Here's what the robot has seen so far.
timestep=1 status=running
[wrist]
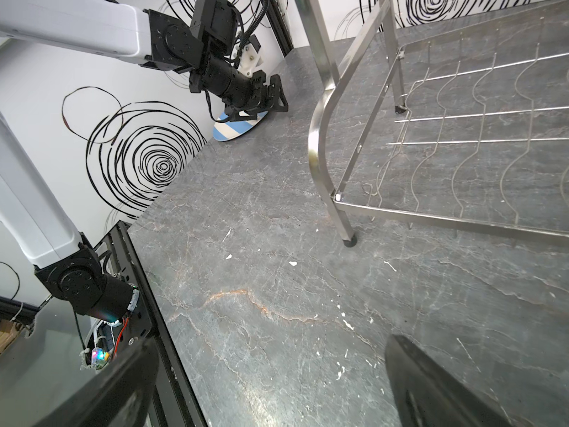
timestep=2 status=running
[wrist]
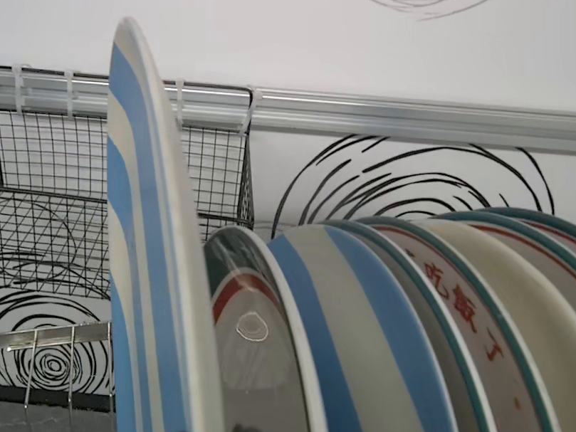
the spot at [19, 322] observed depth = 24.5in
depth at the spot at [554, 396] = 6.8in
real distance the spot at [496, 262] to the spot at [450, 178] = 14.4in
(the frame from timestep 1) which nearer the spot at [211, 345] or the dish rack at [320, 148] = The dish rack at [320, 148]
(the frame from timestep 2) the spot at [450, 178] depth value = 21.9in
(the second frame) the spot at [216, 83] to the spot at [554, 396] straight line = 15.2in
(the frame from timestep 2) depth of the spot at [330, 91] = 19.3in
